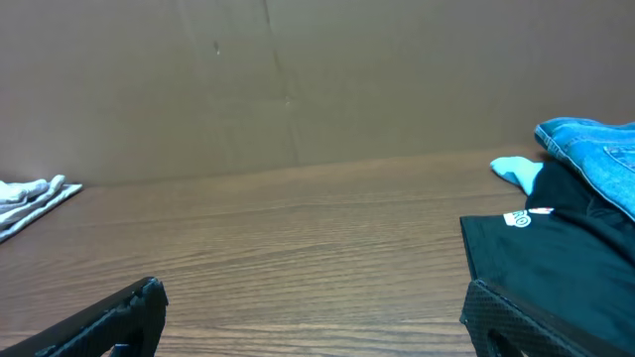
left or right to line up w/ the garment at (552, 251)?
Right

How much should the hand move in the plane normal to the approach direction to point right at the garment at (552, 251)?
Right: 23.8 centimeters / down: 13.0 centimeters

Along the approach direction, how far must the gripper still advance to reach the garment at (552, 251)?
19.1 centimeters

